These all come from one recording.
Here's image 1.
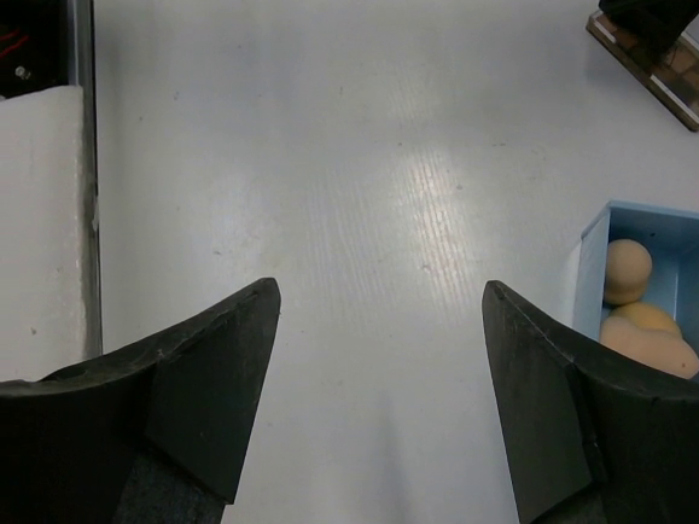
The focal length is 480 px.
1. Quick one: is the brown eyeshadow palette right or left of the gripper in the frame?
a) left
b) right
b)
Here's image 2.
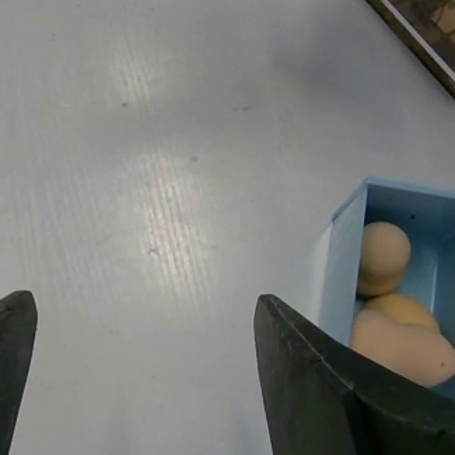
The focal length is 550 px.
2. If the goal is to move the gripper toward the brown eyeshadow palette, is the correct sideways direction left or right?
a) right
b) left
a)
